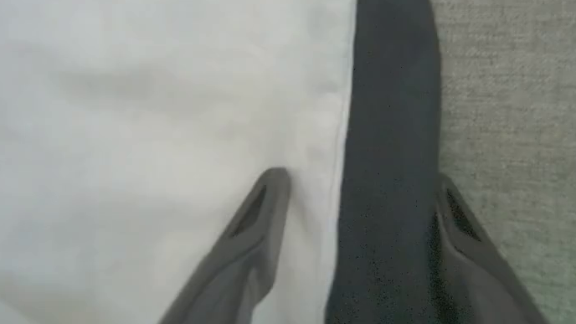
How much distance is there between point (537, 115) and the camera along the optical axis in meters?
0.09

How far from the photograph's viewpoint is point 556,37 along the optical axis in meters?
0.09

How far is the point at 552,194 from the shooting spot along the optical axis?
0.09 metres

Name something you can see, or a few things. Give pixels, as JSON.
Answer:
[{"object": "black sleeve", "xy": [391, 94]}]

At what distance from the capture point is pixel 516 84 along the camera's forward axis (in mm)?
94
